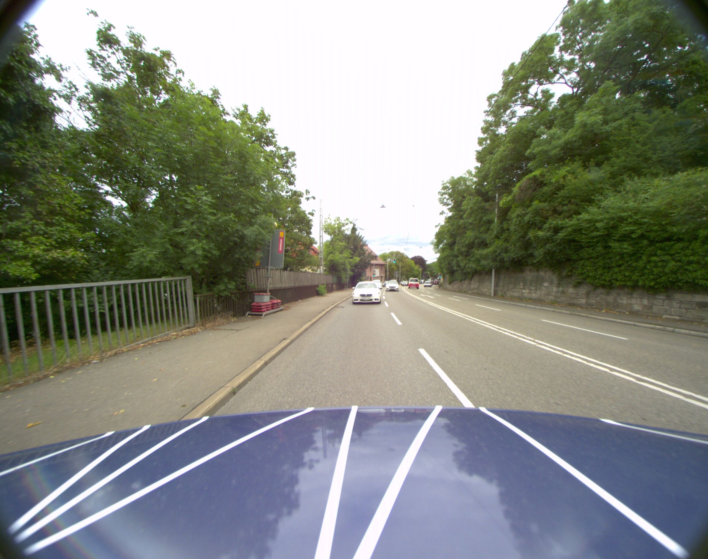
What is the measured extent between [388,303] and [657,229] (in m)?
12.5

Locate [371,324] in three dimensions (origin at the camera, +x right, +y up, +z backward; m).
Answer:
(0.59, -1.57, -9.23)

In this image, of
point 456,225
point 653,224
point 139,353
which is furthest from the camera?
point 456,225

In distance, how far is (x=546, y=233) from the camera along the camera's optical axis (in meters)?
13.8

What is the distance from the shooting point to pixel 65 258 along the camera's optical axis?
5.09m

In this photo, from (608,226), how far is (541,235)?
3.05 m

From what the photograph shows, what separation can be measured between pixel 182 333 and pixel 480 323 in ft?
31.1

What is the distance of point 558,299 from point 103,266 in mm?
20492

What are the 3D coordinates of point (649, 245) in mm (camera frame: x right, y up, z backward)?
(11581, 1435, -9796)

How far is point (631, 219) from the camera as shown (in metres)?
10.1

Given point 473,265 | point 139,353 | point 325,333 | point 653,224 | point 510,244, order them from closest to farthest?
1. point 139,353
2. point 325,333
3. point 653,224
4. point 510,244
5. point 473,265

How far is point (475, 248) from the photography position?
25000 millimetres

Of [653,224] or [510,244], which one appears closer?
[653,224]

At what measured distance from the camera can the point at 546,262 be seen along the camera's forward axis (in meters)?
15.0

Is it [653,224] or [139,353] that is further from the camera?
[653,224]

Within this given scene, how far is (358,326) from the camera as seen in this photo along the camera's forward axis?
8.87 m

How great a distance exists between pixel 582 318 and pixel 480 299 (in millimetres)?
11169

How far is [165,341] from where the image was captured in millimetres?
5783

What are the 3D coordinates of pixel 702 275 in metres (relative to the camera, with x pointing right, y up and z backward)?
(11.31, 0.22, -8.09)

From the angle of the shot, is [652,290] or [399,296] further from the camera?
[399,296]

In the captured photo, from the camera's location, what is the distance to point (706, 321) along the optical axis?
825 centimetres

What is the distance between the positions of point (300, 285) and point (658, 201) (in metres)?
16.6

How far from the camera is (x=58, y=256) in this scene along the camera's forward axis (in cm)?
531
